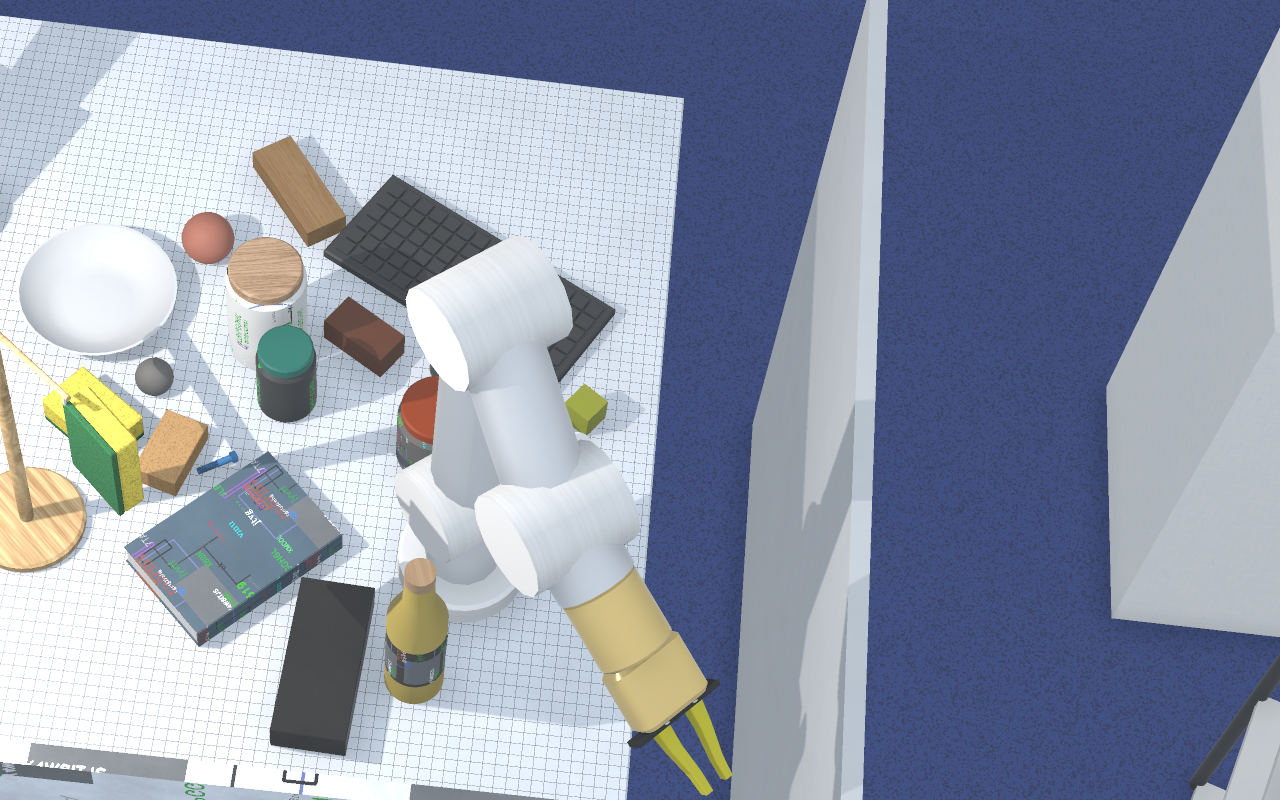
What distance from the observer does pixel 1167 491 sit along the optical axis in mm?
3375

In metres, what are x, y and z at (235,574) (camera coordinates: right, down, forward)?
(-0.409, 0.176, 2.662)

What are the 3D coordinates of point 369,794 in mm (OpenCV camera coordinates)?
(-227, 332, 2214)

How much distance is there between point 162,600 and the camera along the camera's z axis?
105.18 inches

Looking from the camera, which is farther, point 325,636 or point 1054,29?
point 1054,29

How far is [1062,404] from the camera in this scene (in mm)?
3776

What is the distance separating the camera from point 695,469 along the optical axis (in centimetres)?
366.0

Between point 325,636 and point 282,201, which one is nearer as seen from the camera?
point 325,636

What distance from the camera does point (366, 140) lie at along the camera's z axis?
9.823 feet

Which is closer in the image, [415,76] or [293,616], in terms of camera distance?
[293,616]

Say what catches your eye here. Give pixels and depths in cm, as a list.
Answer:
- ball [207, 238]: 284.3 cm
- block [299, 191]: 291.5 cm

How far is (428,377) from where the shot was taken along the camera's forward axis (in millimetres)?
2726

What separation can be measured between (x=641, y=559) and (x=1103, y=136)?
157.2cm

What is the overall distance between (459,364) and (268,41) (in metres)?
1.827

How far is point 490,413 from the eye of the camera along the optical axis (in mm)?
2282

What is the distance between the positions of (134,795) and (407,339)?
76.4cm

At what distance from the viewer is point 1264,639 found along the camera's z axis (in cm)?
361.1

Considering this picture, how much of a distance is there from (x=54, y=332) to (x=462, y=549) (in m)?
0.561
